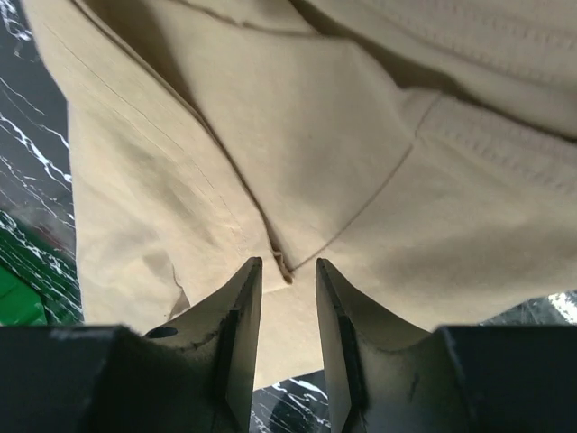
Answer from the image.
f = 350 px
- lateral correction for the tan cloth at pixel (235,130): left
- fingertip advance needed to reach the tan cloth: 4 cm
